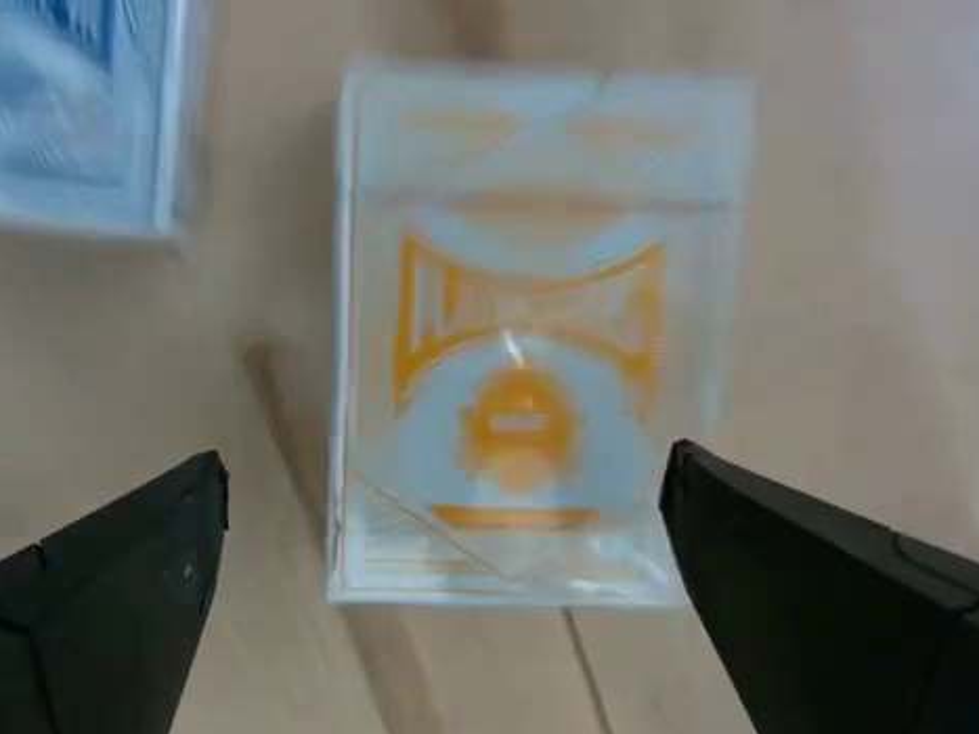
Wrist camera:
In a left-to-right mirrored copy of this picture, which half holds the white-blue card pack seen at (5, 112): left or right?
right
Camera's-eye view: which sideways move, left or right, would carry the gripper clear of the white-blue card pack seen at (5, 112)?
right
